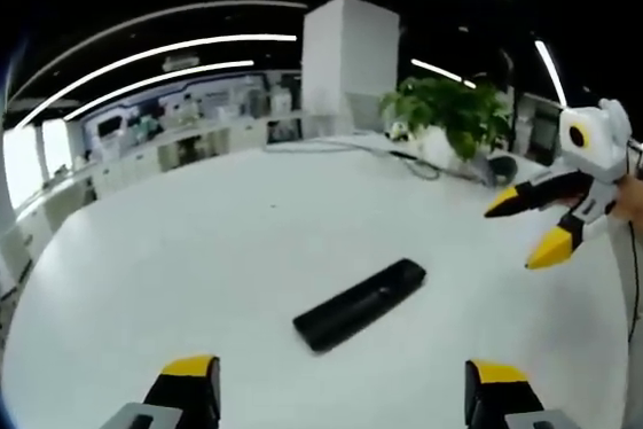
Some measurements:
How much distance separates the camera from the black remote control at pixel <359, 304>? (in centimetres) 22.3
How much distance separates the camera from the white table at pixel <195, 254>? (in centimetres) 29.6
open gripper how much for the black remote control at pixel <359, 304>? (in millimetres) 40
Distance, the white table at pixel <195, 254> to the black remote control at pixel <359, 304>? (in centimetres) 23.9
